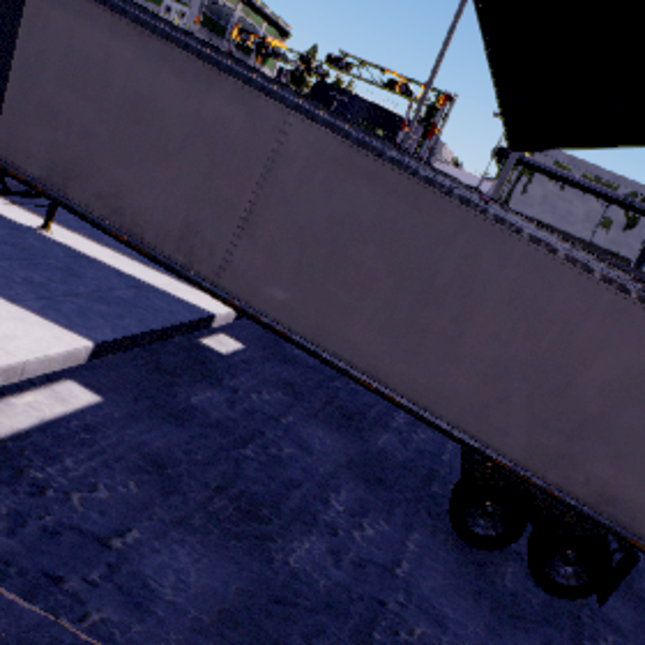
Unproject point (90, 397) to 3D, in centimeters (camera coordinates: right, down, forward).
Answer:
(-286, 96, 898)

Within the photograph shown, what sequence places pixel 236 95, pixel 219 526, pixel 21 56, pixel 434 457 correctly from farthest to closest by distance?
1. pixel 434 457
2. pixel 21 56
3. pixel 236 95
4. pixel 219 526

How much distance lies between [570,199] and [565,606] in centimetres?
6381

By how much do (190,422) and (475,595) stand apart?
14.0 feet

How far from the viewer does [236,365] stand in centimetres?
1266

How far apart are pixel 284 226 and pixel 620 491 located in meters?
5.58

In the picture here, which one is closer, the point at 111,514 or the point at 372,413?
the point at 111,514

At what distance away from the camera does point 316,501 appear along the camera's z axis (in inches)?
360

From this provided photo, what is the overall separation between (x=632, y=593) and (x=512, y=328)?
16.9 feet

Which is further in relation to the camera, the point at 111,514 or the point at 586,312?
the point at 586,312

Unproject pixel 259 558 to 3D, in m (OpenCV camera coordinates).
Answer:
(-0.65, 2.45, 7.28)

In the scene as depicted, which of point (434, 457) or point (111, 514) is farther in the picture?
point (434, 457)

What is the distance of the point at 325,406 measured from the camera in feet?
42.1

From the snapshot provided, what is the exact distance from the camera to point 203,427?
969cm

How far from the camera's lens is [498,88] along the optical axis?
14.5 metres

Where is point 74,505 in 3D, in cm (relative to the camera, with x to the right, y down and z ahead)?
(-235, 174, 669)

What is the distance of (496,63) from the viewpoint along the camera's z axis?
12468 millimetres

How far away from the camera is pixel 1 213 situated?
13866 millimetres

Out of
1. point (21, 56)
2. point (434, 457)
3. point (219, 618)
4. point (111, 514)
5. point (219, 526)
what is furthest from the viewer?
point (434, 457)

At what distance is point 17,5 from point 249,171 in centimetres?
825

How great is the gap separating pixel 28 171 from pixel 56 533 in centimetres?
661

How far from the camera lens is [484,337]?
31.7 feet

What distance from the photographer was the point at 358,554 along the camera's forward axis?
27.4 feet
